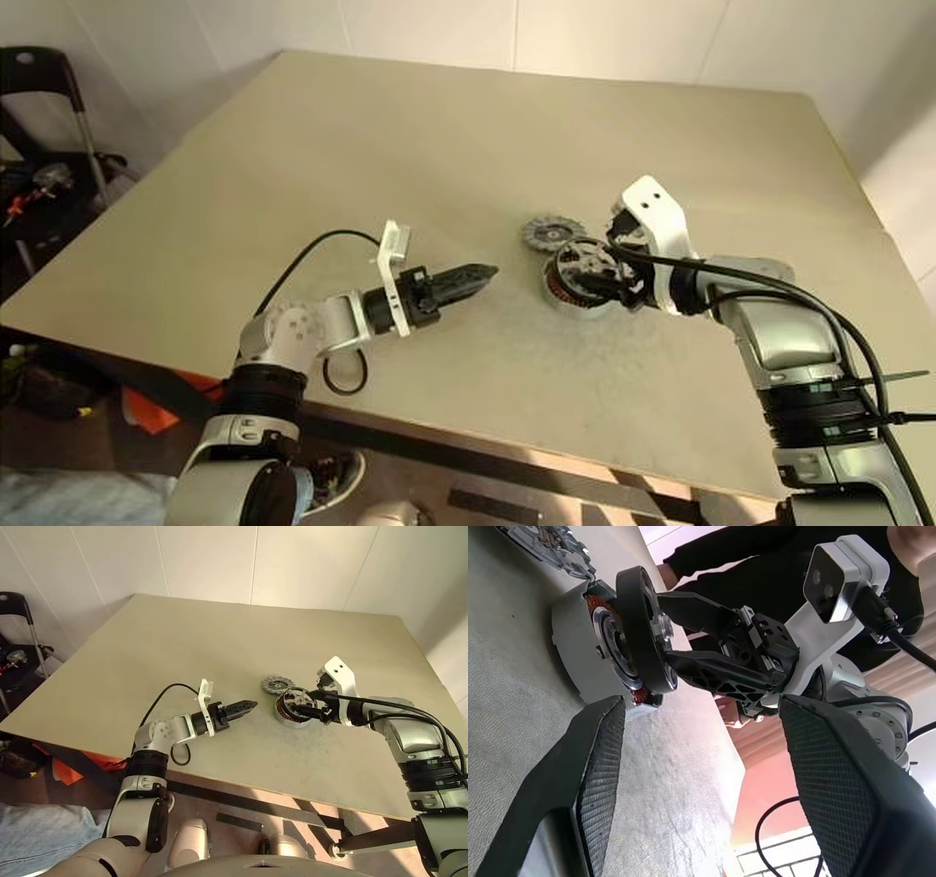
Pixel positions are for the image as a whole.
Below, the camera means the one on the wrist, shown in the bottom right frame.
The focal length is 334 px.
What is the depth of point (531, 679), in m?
0.178
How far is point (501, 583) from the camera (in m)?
0.189
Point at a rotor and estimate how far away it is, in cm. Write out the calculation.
Position in the image: (640, 632)
Edges: (627, 569), (666, 692)
Size in pixels = √((666 − 627)² + (692 − 569)²) = 129 px
True size ≈ 8.5 cm
Distance = focal length × true size ÷ size in pixels = 334 × 8.5 ÷ 129 = 22.0 cm
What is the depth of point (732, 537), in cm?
87.4
